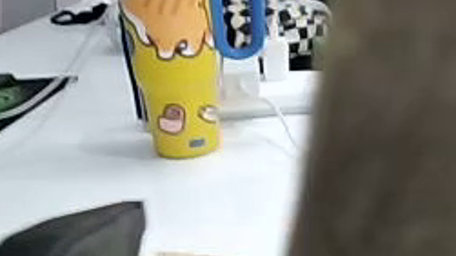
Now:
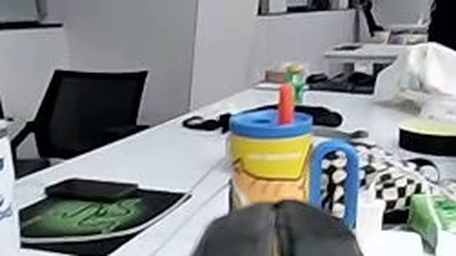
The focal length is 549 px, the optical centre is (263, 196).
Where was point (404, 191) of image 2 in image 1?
[305, 32]
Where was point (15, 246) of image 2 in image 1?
out of view
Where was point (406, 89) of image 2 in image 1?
out of view
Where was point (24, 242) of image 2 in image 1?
out of view
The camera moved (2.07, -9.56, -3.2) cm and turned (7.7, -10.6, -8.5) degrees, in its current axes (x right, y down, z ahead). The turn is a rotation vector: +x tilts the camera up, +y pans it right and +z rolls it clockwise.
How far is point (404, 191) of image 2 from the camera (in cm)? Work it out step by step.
Same point in image 1: (305, 32)
Lens distortion: small
With the camera's turn undone = (305, 32) rotated by (-7.7, 10.6, 8.5) degrees = (426, 121)
Parallax in y = 121 - 191 = -70 px
Pixels from centre = 121 - 196 = -75 px
Depth = (focal length * move down - pixels from centre * move ahead) / parallax = (549 * (-9.56) - (-75) * (-3.2)) / (-70) = (-5248.44 - 240) / (-70) = -5488.44 / (-70) = 78.4 cm
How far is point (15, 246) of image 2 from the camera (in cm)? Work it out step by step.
Same point in image 1: out of view, so can't triangulate
Estimated depth ~ 71.7 cm
